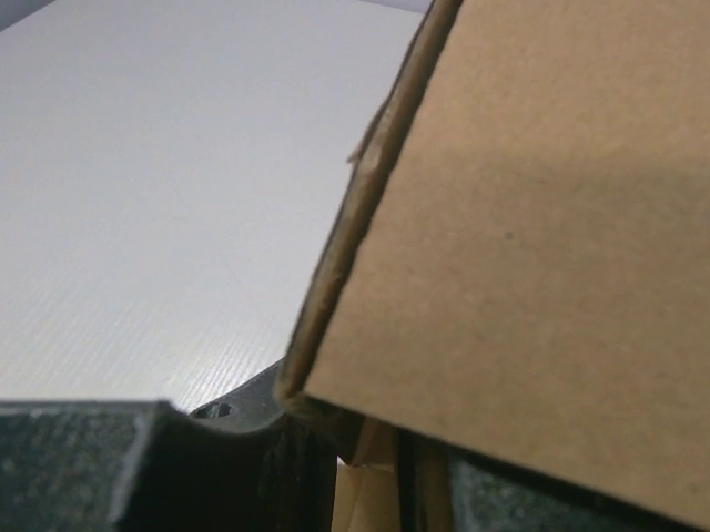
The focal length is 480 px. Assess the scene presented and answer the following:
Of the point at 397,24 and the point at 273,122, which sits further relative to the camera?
the point at 397,24

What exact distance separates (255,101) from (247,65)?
5.4cm

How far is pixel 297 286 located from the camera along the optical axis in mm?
253

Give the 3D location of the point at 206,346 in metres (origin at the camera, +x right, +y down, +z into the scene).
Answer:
(-0.069, 0.038, 0.231)

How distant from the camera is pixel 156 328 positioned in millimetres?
236

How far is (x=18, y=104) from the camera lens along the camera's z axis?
1.170 ft

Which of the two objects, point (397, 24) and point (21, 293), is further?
point (397, 24)

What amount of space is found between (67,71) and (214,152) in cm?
16.5

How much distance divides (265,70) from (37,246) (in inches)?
8.50

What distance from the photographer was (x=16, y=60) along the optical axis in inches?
15.61

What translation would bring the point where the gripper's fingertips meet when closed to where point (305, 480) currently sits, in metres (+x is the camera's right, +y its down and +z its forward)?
(-0.010, 0.007, -0.092)

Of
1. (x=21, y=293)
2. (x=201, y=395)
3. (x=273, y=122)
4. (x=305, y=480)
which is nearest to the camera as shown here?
(x=305, y=480)

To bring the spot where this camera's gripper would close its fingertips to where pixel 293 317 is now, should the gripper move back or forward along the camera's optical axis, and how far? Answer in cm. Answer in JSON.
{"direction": "forward", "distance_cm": 9.1}

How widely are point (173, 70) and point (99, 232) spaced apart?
176 millimetres

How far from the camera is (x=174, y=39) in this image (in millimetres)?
422

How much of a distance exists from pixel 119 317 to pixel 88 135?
16.1cm

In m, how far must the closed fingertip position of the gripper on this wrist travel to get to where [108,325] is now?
0.152

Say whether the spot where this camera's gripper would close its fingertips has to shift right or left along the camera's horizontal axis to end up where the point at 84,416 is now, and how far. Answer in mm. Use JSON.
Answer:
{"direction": "left", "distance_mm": 24}

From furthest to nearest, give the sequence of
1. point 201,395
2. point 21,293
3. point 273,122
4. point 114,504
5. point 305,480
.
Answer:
1. point 273,122
2. point 21,293
3. point 201,395
4. point 305,480
5. point 114,504

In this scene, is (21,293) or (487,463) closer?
(487,463)

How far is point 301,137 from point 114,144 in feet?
0.402

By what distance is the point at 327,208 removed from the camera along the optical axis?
291mm

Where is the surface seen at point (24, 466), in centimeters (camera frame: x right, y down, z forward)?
(-2.2, 1.3, 3.3)

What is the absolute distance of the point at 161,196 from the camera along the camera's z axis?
0.296m

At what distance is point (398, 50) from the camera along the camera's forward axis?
0.417m

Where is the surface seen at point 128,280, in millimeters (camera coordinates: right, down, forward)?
(-117, 8, 255)

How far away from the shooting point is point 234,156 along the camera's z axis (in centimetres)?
32.1
